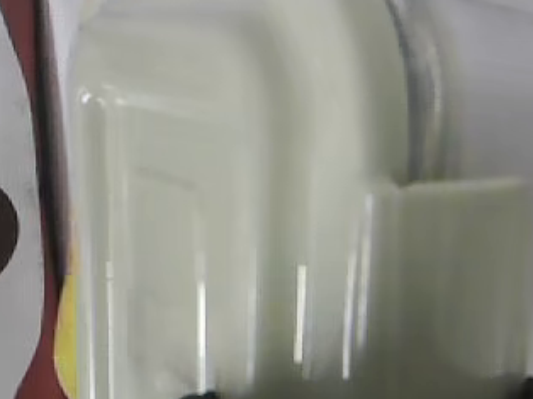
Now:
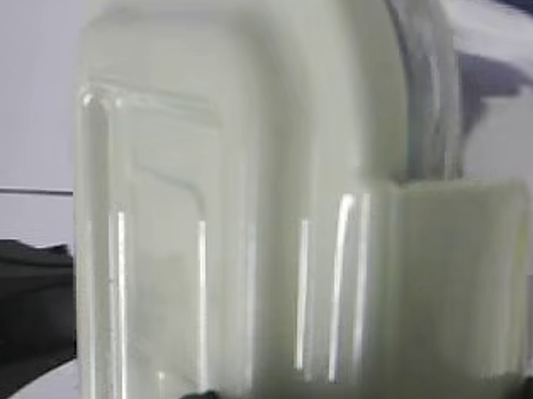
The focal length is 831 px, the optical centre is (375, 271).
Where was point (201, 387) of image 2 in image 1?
moved
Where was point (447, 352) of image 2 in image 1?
moved
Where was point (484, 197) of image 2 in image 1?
moved
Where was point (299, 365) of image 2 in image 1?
moved
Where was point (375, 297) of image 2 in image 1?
moved
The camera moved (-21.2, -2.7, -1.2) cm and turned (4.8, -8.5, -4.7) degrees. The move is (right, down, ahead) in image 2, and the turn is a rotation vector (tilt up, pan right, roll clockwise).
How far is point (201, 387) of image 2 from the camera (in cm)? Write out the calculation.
Match in image 1: it moved, so can't triangulate
Depth by eye ≈ 11.2 cm
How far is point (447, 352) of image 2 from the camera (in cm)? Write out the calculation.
Match in image 1: it moved, so can't triangulate
Depth by eye ≈ 9.3 cm
